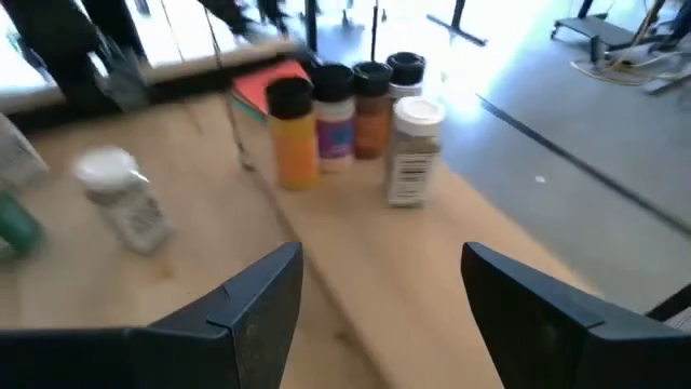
Q1. Suppose the pale lid @ (x=106, y=168) is moved to where the black lid @ (x=373, y=71) now sits. Which way does it go in the image, right or left?
A1. right

Q2. If a scanner bar swept this photo starting at its right side, which would it pass over later, the black lid @ (x=373, y=71) or the pale lid @ (x=106, y=168)?
A2. the pale lid

